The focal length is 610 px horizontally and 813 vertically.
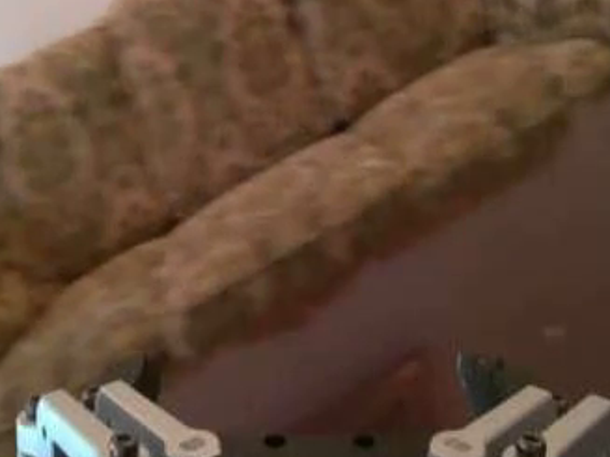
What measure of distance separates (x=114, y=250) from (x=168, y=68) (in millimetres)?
422

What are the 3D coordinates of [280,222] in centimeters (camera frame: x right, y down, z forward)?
(-5.4, -1.1, 126.1)

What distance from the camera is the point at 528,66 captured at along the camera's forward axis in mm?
1394

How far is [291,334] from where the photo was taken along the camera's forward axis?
76.9cm

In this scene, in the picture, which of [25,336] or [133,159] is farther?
[133,159]

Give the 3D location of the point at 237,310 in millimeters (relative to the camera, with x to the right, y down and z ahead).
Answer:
(-137, 120, 1210)

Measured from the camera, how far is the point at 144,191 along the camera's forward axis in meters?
1.71

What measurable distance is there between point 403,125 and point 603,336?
1.00 m

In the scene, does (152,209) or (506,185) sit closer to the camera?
(506,185)

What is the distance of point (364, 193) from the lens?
123.9 cm

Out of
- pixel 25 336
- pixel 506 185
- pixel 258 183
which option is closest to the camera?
pixel 506 185

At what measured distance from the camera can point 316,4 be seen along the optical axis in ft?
5.75

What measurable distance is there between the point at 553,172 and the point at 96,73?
52.15 inches

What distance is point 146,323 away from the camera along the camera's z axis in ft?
4.05

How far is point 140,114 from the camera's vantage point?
1.72 metres

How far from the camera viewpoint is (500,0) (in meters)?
1.74

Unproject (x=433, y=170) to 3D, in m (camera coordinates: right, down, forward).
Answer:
(0.257, -0.090, 1.242)

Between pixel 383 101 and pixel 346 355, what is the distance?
1155mm

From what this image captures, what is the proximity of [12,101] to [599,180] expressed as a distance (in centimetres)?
152.7

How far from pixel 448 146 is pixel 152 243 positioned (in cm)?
83.4

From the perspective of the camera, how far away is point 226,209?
5.047ft

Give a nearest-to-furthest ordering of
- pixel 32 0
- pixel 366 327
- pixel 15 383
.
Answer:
pixel 366 327 → pixel 15 383 → pixel 32 0
